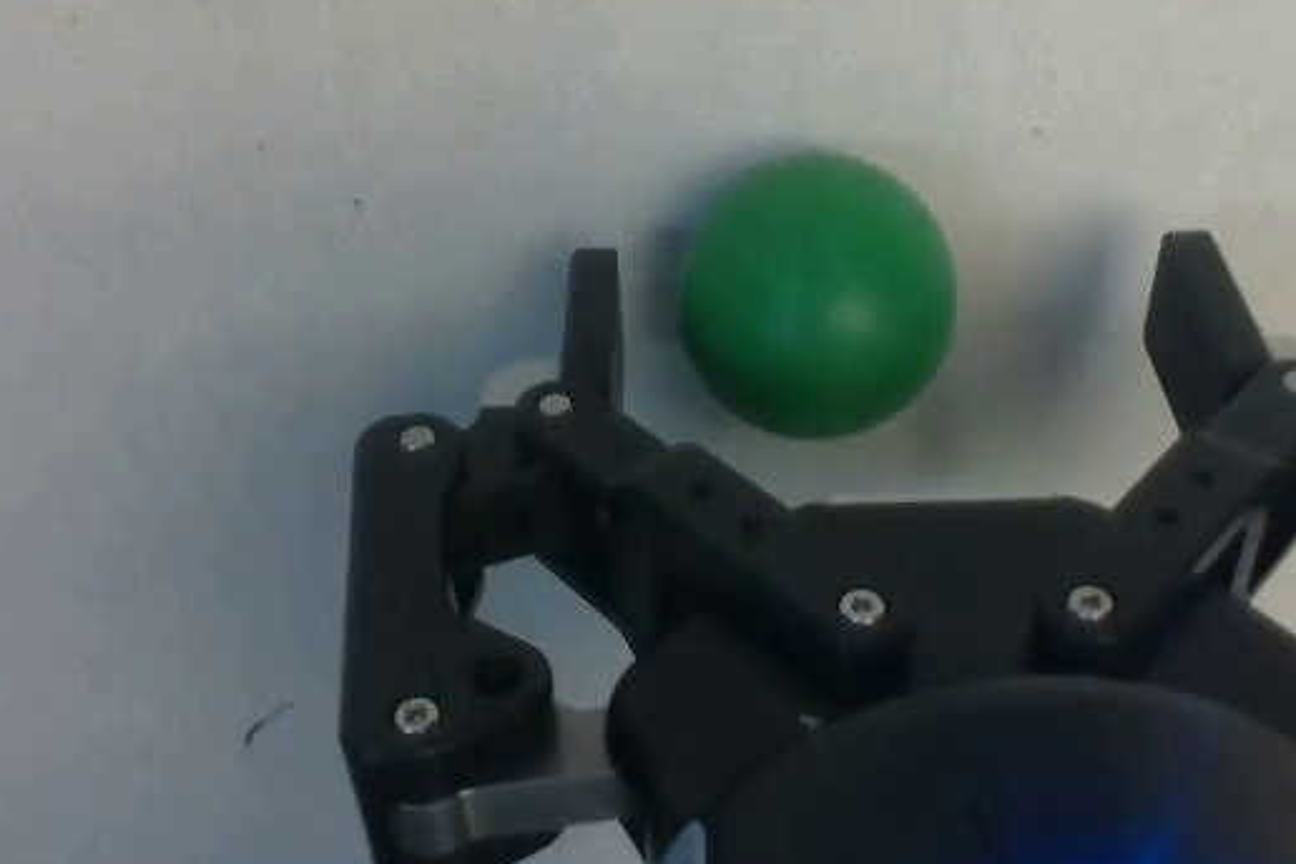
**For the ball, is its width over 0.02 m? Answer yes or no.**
Yes

